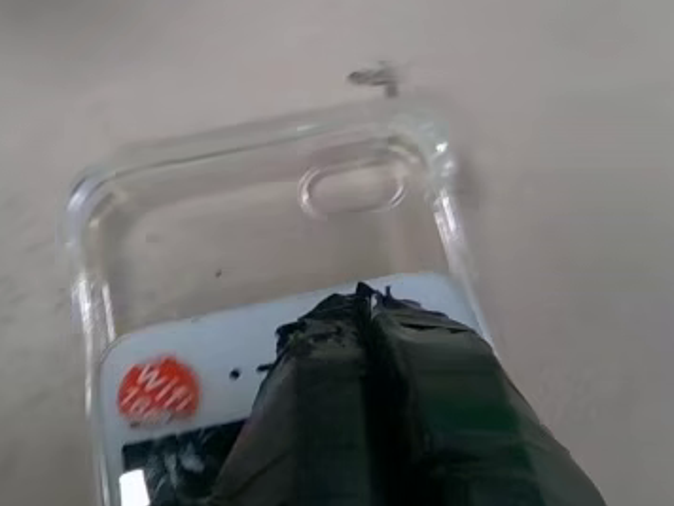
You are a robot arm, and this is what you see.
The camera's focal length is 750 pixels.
Operator: For this image, determine the depth of the white smartphone at [214, 370]. Tell me briefly.
Robot: I'd say 9.5 cm.
Operator: Distance from the surface at [531, 243] to the white smartphone at [214, 370]? Tell me briefly.
Robot: Somewhere around 4.9 cm.
Operator: The surface at [125, 19] from the surface at [260, 131], distance? Tell me briefly.
Robot: approx 3.0 cm
Operator: What distance is the surface at [531, 243] from the camera at? Tell me briefly.
Robot: 10.9 cm or so.
Operator: Estimate depth: the surface at [177, 311]. Tell me briefly.
Robot: It's roughly 10.7 cm from the lens.
Operator: Tell me the distance from the viewpoint to the surface at [353, 167]. Tell me briefly.
Robot: Approximately 11.3 cm.
